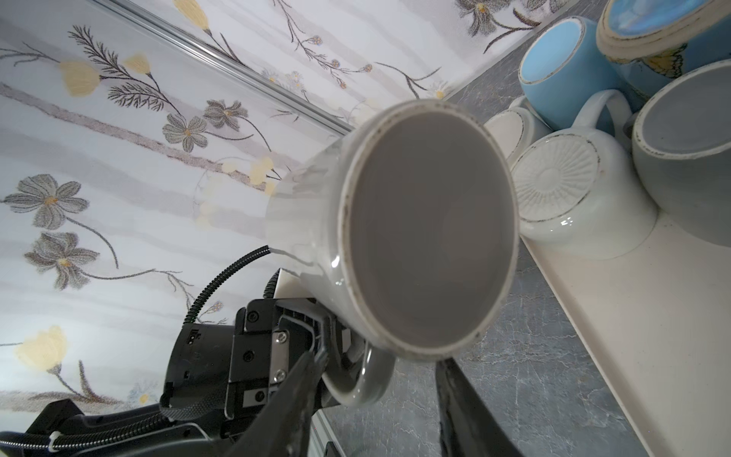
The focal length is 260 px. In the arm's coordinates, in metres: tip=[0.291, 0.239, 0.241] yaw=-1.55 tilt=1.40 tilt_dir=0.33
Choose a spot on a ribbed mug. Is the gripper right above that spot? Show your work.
Ribbed mug: at (562, 190)
Spot straight below the gripper: (657, 423)
Offset right in the image ≈ 0.052 m (measured in the arm's xy plane; from this camera angle, the point appears left of the landing spot)
Offset up in the image ≈ 0.123 m
Image right, in the arm's axes = (cos(yaw), sin(yaw)) = (cos(-1.55), sin(-1.55)) = (0.021, -1.000)
Image up, in the arm's axes = (-sin(yaw), cos(yaw)) = (1.000, 0.021)
Move = offset right × image right + offset up × image up = 0.052 × (0.021, -1.000) + 0.123 × (1.000, 0.021) = (0.124, -0.049) m
New position = tip + move = (0.291, 0.239) + (0.124, -0.049) = (0.415, 0.190) m
Distance to move = √(0.124² + (-0.049)²) = 0.133 m
Lined up (within 0.02 m)? 0.133 ≥ 0.02, so no
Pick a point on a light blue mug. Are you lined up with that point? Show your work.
Light blue mug: at (562, 72)
Spot straight below the gripper: (657, 423)
Offset right in the image ≈ 0.102 m (measured in the arm's xy plane; from this camera angle, the point appears left of the landing spot)
Offset up in the image ≈ 0.206 m
Image right, in the arm's axes = (cos(yaw), sin(yaw)) = (cos(-1.55), sin(-1.55)) = (0.021, -1.000)
Image up, in the arm's axes = (-sin(yaw), cos(yaw)) = (1.000, 0.021)
Move = offset right × image right + offset up × image up = 0.102 × (0.021, -1.000) + 0.206 × (1.000, 0.021) = (0.208, -0.098) m
New position = tip + move = (0.291, 0.239) + (0.208, -0.098) = (0.499, 0.141) m
Distance to move = √(0.208² + (-0.098)²) = 0.230 m
Lined up (within 0.02 m)? 0.230 ≥ 0.02, so no
